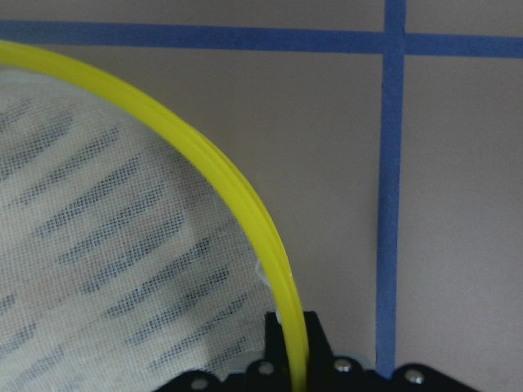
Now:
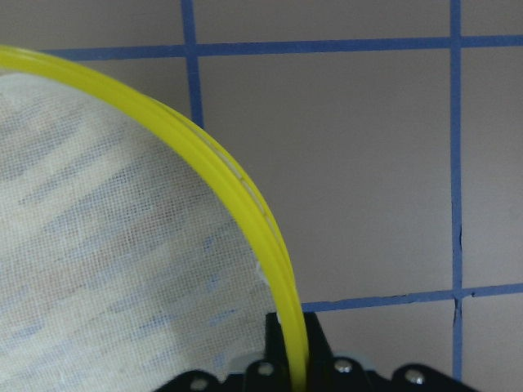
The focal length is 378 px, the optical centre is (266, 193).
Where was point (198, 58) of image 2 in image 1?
out of view
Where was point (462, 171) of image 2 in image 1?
[397, 293]
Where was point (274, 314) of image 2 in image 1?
moved
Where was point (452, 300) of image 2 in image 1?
out of view
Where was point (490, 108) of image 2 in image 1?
[458, 176]
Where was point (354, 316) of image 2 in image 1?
out of view
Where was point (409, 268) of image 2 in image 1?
out of view
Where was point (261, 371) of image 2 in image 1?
on the gripper
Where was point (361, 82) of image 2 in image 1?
[197, 109]
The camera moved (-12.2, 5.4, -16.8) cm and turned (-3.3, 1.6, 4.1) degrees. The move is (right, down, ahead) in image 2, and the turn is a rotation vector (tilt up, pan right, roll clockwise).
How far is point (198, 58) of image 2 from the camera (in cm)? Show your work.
Match in image 1: out of view, so can't triangulate
Depth by eye ~ 31.9 cm
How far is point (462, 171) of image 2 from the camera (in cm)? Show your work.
Match in image 1: (397, 293)
Lens distortion: small
With the camera's turn undone = (397, 293) rotated by (3.3, -1.6, -4.1) degrees = (390, 260)
Parallax in y = 260 - 171 = 89 px
Pixels from centre = 260 - 193 = 67 px
Depth = (focal length * move down - pixels from centre * move ahead) / parallax = (378 * 5.4 - 67 * (-16.8)) / 89 = (2041.2 - (-1125.6)) / 89 = 3166.8 / 89 = 35.6 cm
